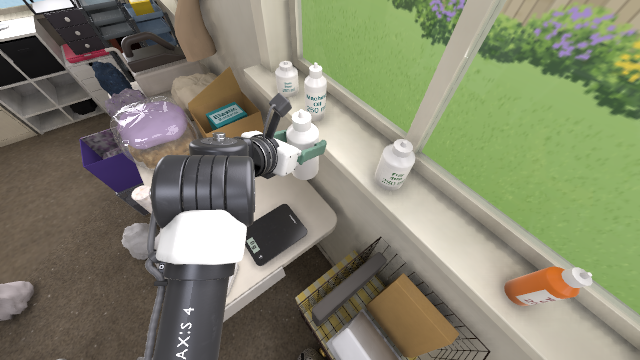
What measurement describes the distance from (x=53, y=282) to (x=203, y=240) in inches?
82.57

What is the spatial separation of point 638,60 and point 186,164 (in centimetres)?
116.0

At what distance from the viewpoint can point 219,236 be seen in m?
0.206

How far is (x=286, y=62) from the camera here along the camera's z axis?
0.690 metres

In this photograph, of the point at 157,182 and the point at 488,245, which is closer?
the point at 157,182

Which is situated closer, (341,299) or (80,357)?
(341,299)

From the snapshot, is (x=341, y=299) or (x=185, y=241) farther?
(x=341, y=299)

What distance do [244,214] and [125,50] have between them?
5.105 ft

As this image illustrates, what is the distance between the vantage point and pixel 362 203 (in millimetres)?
792

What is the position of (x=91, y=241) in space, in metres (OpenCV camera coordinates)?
(-1.591, 0.428, 1.610)

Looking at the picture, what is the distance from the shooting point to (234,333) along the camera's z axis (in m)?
1.324

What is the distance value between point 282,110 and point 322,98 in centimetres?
31.3

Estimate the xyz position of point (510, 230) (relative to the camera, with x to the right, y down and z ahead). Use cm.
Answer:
(37.7, 10.0, 45.8)

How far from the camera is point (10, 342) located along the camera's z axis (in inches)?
50.16

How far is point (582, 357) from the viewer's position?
1.226ft

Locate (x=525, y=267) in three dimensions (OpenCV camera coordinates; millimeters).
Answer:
(404, 172, 455)

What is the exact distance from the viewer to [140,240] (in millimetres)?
1427

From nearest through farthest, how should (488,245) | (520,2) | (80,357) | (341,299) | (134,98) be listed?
(488,245), (341,299), (520,2), (134,98), (80,357)

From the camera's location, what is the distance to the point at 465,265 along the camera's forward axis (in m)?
0.454

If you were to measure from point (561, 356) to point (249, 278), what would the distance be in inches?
30.33

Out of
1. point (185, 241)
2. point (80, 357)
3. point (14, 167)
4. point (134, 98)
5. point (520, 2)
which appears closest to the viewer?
point (185, 241)

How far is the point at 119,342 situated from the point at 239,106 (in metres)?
1.464

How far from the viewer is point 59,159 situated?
2.022 metres
